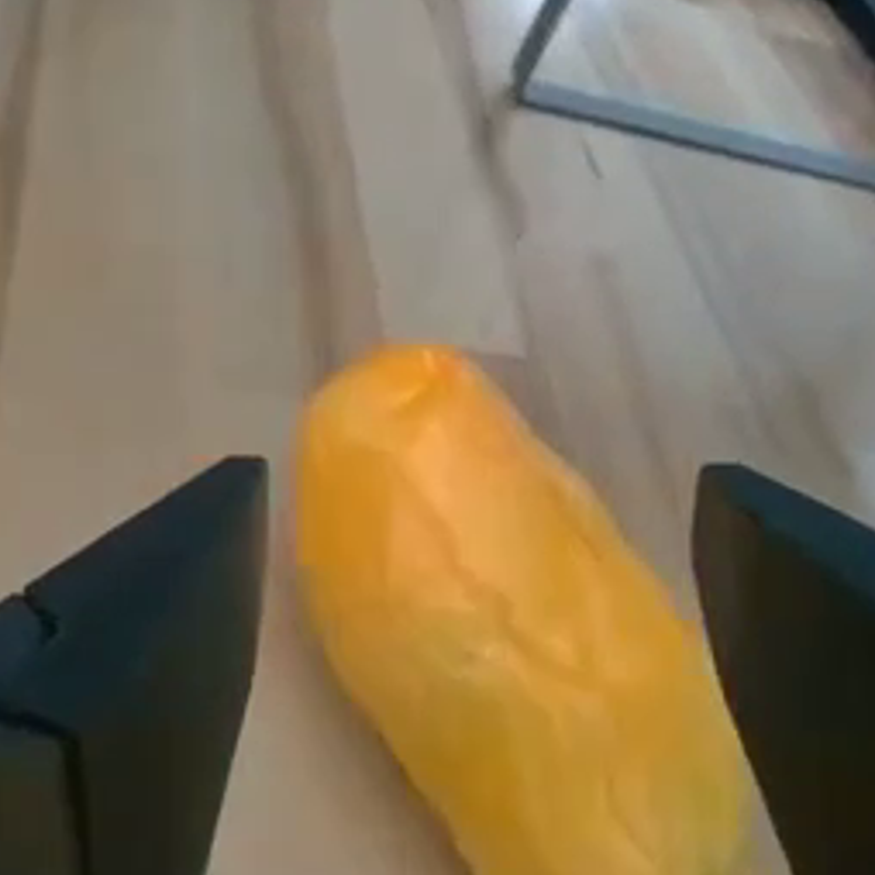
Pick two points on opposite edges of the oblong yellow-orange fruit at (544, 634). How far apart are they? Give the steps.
Real span: about 5.3 cm
Edge pixels: (388, 739), (646, 567)
Span in the image = sqrt((646 - 388)^2 + (739 - 567)^2) = 310 px
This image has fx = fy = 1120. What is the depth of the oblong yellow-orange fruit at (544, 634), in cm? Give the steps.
Depth = focal length * real span / span in the image = 1120 * 5.3 / 310 = 19.1 cm
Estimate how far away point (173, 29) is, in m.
0.356
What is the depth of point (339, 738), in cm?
20.6
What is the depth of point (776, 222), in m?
0.405
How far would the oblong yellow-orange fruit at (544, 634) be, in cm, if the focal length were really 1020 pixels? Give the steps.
Depth = focal length * real span / span in the image = 1020 * 5.3 / 310 = 17.4 cm
